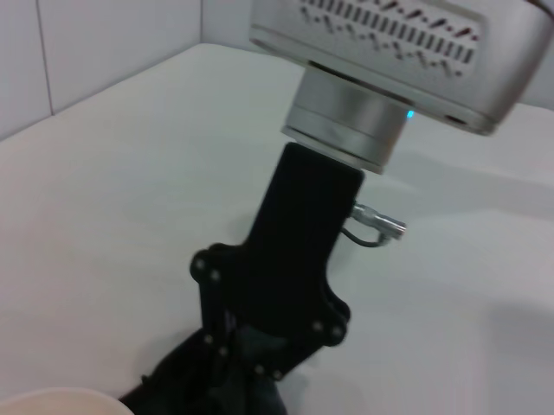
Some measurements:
Distance of the point at (147, 360) from the lens? I need it in cm. Leave out the unit.
33.4
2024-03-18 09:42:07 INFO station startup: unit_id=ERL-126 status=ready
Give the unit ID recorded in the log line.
The unit ID is ERL-126.
Checking: how far is the spot located at (186, 384) from my camera right now? I need it in cm. Leave out the unit.
28.2
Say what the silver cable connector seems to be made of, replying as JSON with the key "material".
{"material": "metal"}
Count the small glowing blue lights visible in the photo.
One
Work out how far the point at (503, 247) is from the camera's viewpoint. I need it in cm. Leave out the unit.
47.9
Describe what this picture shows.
A silver device on a black mount, with a cable connector beside it, is seen in front of a plain white surface, with pale panels at the back and a rounded cream-coloured object at the bottom left.
